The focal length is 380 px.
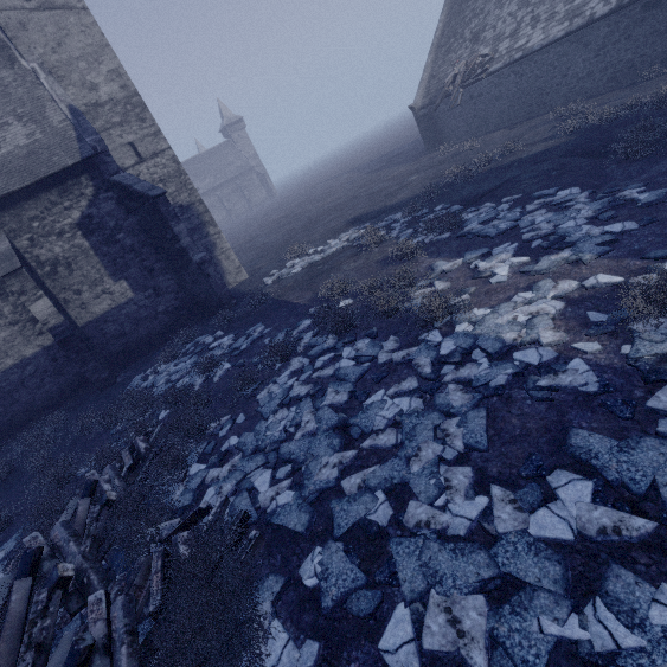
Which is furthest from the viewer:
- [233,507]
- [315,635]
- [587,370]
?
[233,507]

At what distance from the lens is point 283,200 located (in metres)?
53.9

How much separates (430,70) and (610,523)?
2816 cm

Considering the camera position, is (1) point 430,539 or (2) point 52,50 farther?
(2) point 52,50

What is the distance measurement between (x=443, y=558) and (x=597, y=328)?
11.5ft

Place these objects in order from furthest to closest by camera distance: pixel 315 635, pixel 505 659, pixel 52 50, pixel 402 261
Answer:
1. pixel 52 50
2. pixel 402 261
3. pixel 315 635
4. pixel 505 659

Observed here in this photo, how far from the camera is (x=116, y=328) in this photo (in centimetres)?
1396

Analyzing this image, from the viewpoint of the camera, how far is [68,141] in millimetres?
12274

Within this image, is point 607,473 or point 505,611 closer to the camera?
point 505,611

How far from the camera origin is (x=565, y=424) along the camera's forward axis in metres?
4.13

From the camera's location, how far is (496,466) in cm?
407

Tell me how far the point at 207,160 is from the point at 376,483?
76.3 metres

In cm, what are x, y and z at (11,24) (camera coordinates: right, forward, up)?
(-1152, 1253, 1107)

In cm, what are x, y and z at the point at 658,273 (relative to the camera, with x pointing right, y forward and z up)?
(440, 537, 85)

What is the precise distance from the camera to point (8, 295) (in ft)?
40.0

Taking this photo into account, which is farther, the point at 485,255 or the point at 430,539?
the point at 485,255

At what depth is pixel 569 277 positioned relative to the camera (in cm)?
630

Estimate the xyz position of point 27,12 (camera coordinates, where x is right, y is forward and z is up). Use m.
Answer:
(-11.04, 12.67, 11.61)

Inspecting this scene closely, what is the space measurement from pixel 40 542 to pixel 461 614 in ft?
20.2

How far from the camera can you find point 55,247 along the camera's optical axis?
1256 cm

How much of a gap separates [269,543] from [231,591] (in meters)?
0.79

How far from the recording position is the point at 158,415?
356 inches

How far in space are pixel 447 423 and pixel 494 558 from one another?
1631 millimetres
